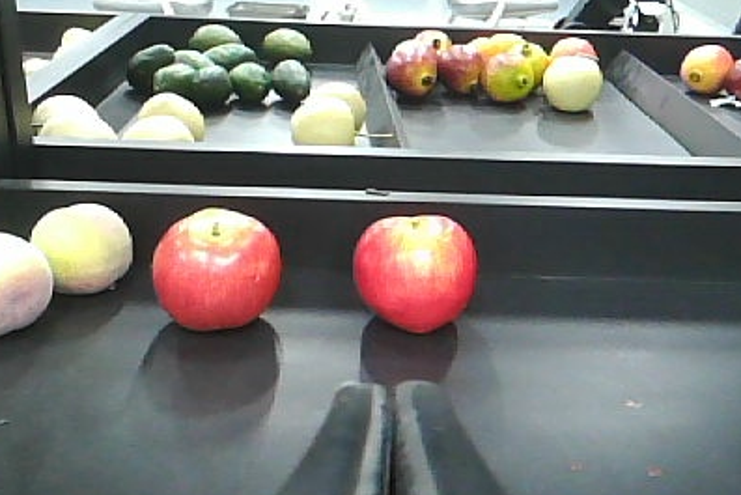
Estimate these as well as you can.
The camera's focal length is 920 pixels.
Width-wise, the deep-red apple near (215,264) comes in at 9.7 cm.
